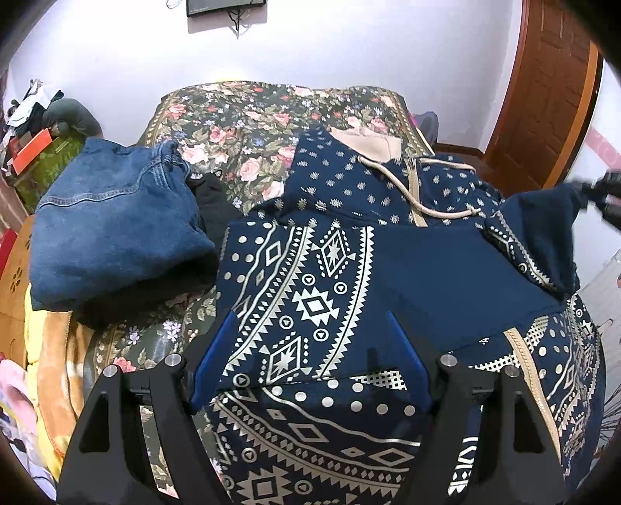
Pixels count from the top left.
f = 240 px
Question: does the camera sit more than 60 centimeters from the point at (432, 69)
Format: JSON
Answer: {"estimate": true}

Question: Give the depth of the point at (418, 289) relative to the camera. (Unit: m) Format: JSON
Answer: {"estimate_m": 0.190}

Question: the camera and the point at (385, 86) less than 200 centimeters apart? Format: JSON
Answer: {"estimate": true}

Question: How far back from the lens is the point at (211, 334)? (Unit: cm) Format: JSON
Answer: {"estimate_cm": 8.9}

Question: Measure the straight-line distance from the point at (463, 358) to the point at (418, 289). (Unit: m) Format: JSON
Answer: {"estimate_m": 0.074}

